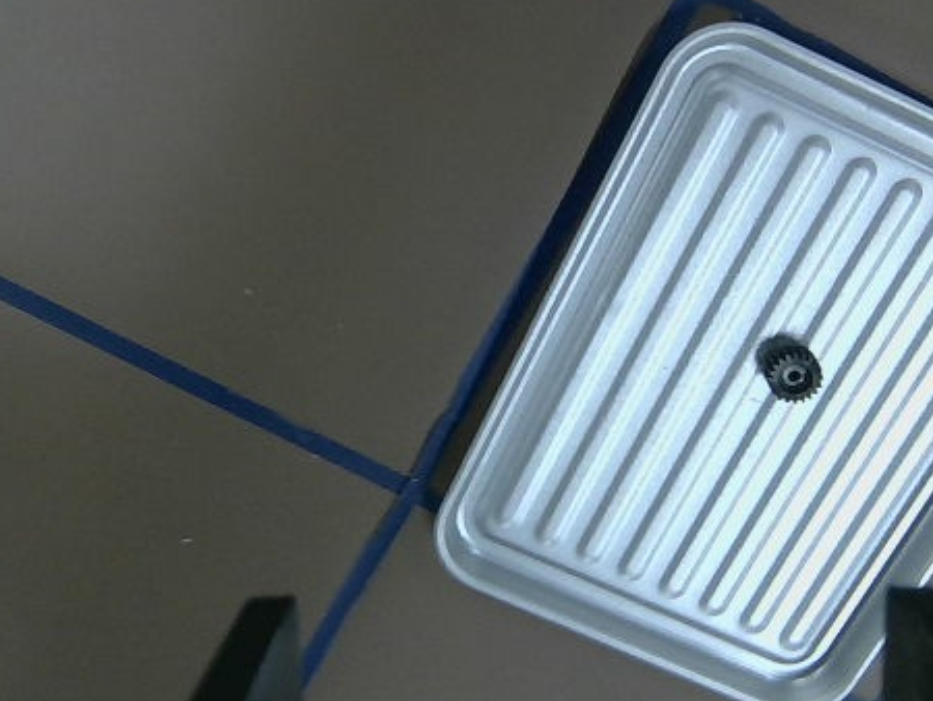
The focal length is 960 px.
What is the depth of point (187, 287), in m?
0.401
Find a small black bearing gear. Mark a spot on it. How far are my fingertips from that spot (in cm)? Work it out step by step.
Where the fingertips would meet: at (585, 614), depth ≈ 16.0 cm
Small black bearing gear: at (793, 372), depth ≈ 39.4 cm
Forward = object depth - fingertip depth = 39.4 - 16.0 = 23.4 cm
Right of the fingertips ≈ 10.2 cm
Down from the fingertips ≈ -1.5 cm
Straight-line distance = sqrt(forward^2 + right^2 + down^2) = sqrt(23.4^2 + 10.2^2 + (-1.5)^2) = 25.6 cm
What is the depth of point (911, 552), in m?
0.416
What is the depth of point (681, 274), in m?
0.388
